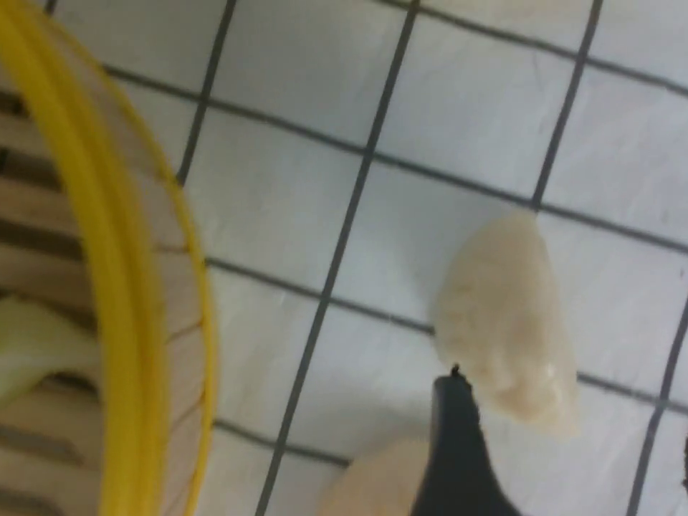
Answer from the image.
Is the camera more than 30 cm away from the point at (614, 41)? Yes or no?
No.
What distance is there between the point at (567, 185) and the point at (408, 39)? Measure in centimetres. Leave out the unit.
5.9
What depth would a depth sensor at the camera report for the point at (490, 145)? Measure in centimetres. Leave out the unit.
18.0
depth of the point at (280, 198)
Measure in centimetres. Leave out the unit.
17.9
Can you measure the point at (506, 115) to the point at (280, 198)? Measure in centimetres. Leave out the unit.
6.6
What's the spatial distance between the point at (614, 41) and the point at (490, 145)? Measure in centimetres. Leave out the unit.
4.4
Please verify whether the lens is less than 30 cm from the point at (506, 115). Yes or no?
Yes.
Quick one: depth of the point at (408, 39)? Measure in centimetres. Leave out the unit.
18.1
